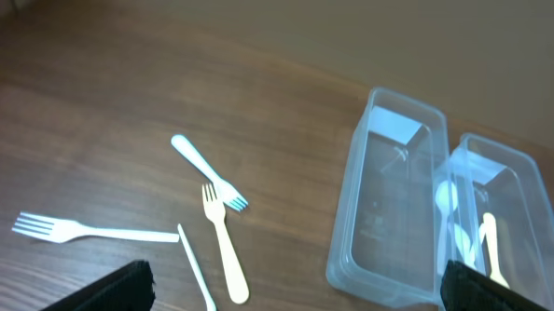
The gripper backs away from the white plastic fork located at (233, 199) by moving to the right.
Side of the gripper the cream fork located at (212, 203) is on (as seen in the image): left
